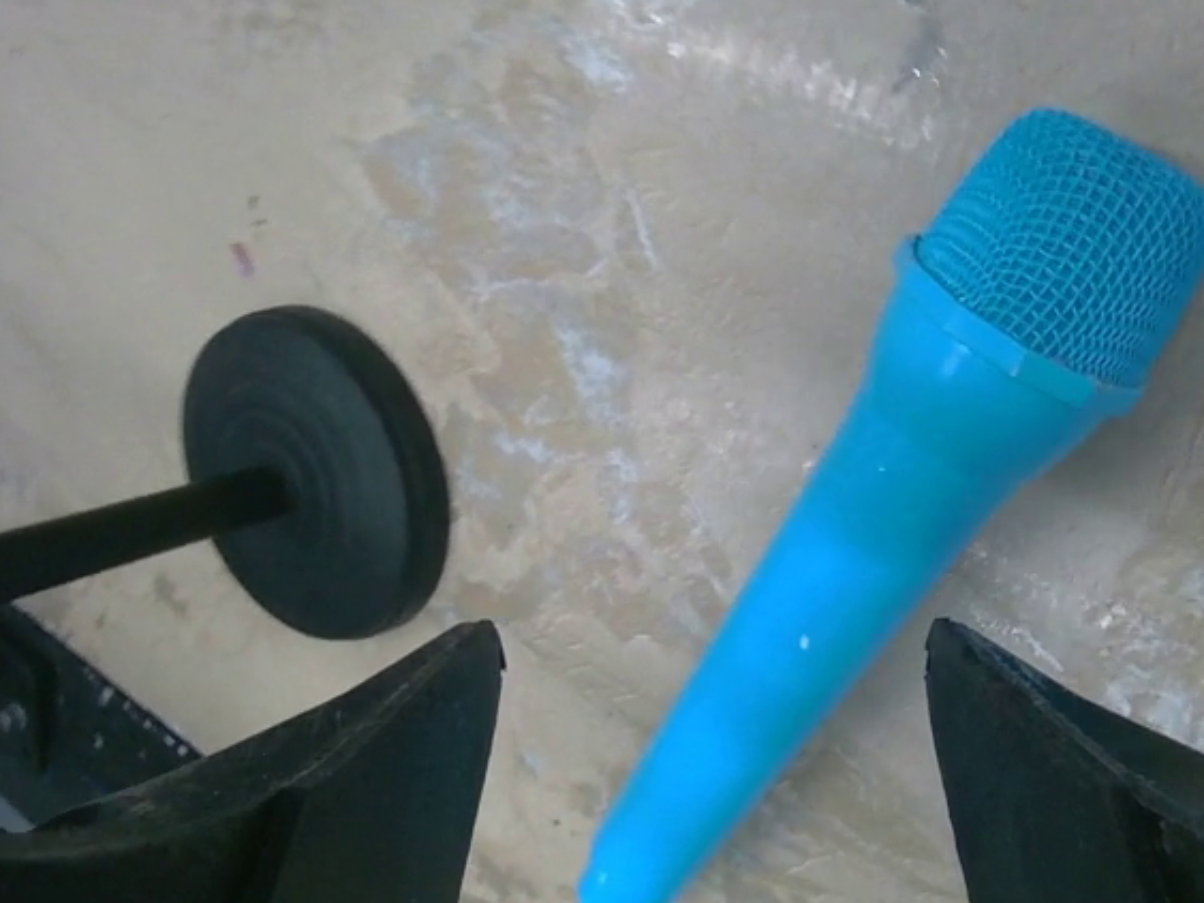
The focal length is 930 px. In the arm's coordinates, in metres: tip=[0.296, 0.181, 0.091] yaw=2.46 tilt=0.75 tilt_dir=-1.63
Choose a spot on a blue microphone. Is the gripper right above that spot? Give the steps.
Blue microphone: at (1048, 272)
Spot straight below the gripper: (817, 608)
Offset right in the image ≈ 0.042 m
Offset up in the image ≈ 0.065 m
Image right, in the arm's axes = (cos(yaw), sin(yaw)) = (cos(2.46), sin(2.46)) = (-0.777, 0.630)
Image up, in the arm's axes = (-sin(yaw), cos(yaw)) = (-0.630, -0.777)
Move = offset right × image right + offset up × image up = 0.042 × (-0.777, 0.630) + 0.065 × (-0.630, -0.777) = (-0.074, -0.024) m
Goal = tip + move = (0.296, 0.181) + (-0.074, -0.024) = (0.222, 0.157) m
Length of the move = √((-0.074)² + (-0.024)²) = 0.078 m
Lined up (within 0.02 m)? 0.078 ≥ 0.02, so no
